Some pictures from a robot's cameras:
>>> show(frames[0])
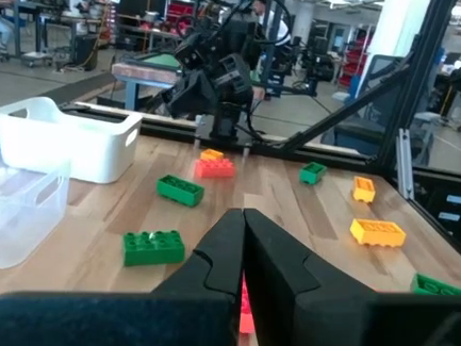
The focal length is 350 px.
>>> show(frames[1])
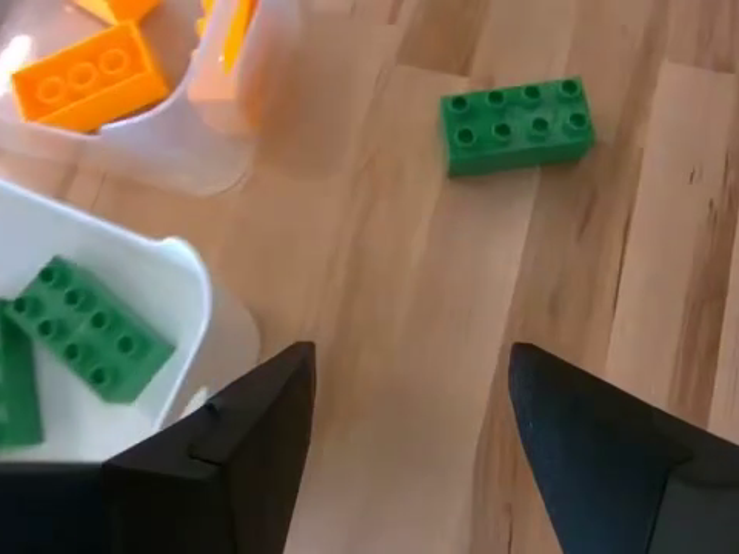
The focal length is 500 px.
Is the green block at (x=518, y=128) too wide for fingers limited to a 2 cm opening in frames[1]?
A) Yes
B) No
A) Yes
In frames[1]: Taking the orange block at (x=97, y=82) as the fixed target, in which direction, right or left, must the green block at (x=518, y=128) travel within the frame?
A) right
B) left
B) left
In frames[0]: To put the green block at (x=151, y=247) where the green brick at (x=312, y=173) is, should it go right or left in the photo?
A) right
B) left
A) right
